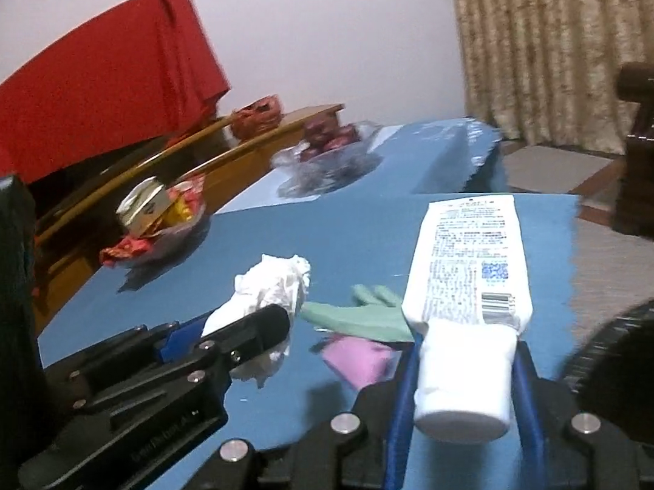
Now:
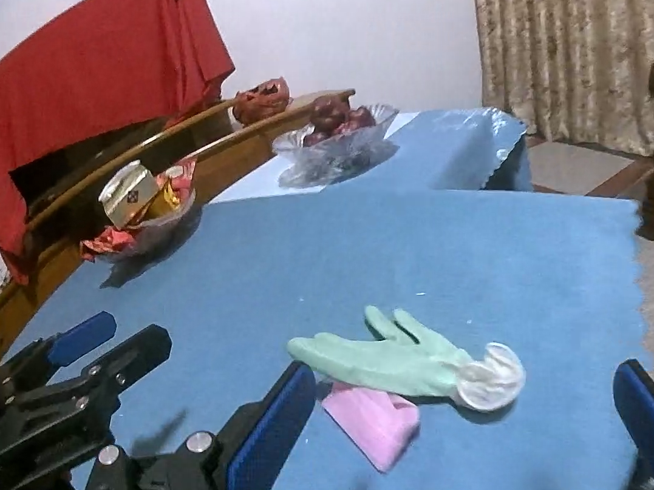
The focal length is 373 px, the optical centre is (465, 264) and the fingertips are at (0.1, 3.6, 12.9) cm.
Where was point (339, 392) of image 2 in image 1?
[332, 341]
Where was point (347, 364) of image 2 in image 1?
[339, 319]
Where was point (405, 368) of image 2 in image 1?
[384, 322]
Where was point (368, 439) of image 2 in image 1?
[352, 372]
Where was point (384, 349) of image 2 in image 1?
[367, 310]
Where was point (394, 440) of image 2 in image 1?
[372, 372]
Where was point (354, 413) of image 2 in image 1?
[343, 355]
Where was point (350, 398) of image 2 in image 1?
[340, 345]
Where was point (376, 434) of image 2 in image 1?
[359, 368]
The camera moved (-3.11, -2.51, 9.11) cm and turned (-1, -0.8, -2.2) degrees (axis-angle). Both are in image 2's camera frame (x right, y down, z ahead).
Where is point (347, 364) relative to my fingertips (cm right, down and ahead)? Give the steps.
In image 1: (339, 319)
Lens distortion: small
Corrected for the turn = (339, 319) rotated by (1, 0.8, 2.2) degrees = (343, 307)
Parallax in y = 307 - 364 = -57 px
Pixels from centre = 307 - 264 = 43 px
Depth = (focal length * move down - pixels from centre * move ahead) / parallax = (373 * (-2.51) - 43 * 9.11) / (-57) = (-936.23 - 391.73) / (-57) = -1327.96 / (-57) = 23.3 cm
Right of the camera: about -7.8 cm
Down from the camera: about 6.7 cm
From the fingertips = (right, down, depth) - fingertips = (-7.8, 6.7, 23.3) - (0.1, 3.6, 12.9) = (-7.9, 3.1, 10.4) cm
Between the fingers? no
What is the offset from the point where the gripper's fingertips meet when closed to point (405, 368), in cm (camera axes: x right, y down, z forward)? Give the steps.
In image 1: (384, 322)
Lens distortion: small
Corrected for the turn = (384, 322) rotated by (1, 0.8, 2.2) degrees = (388, 312)
Parallax in y = 312 - 368 = -56 px
Pixels from centre = 312 - 264 = 48 px
Depth = (focal length * move down - pixels from centre * move ahead) / parallax = (373 * (-2.51) - 48 * 9.11) / (-56) = (-936.23 - 437.28) / (-56) = -1373.51 / (-56) = 24.5 cm
Right of the camera: about -4.1 cm
Down from the camera: about 7.1 cm
From the fingertips = (right, down, depth) - fingertips = (-4.1, 7.1, 24.5) - (0.1, 3.6, 12.9) = (-4.2, 3.5, 11.6) cm
Between the fingers? no
